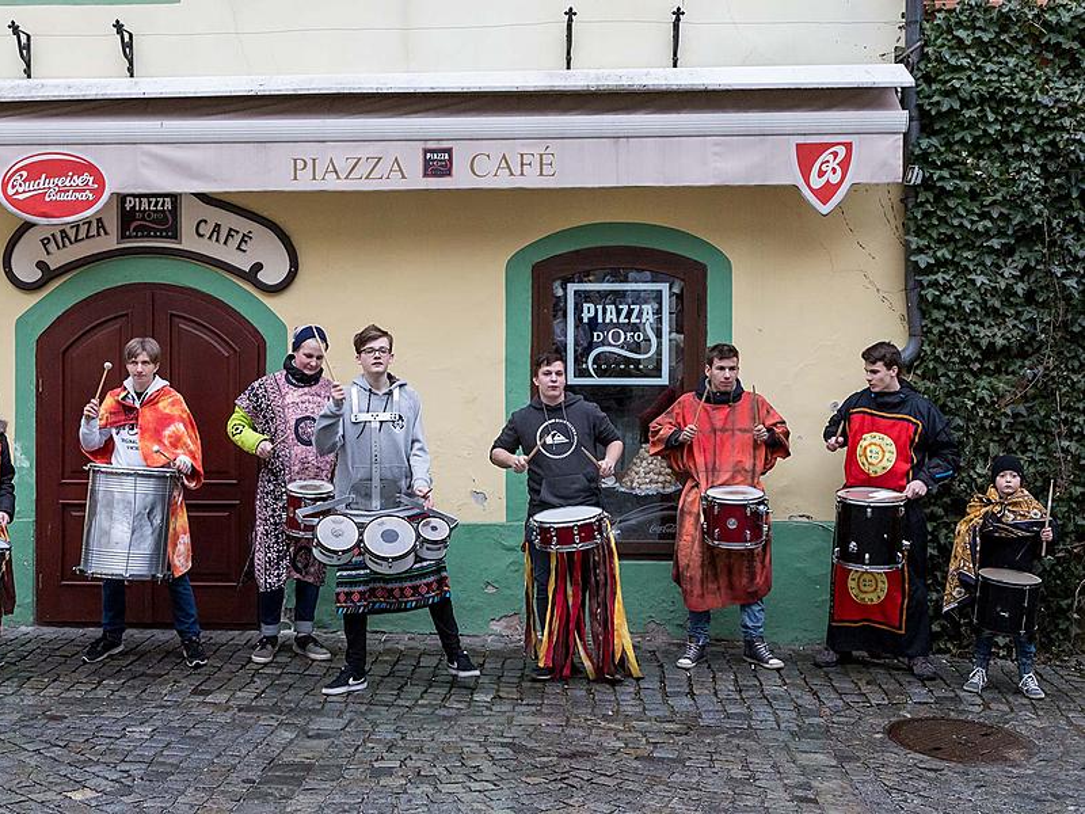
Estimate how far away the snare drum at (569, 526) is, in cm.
659.0
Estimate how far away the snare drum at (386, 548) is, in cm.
634.0
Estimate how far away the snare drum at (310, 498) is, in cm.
690.2
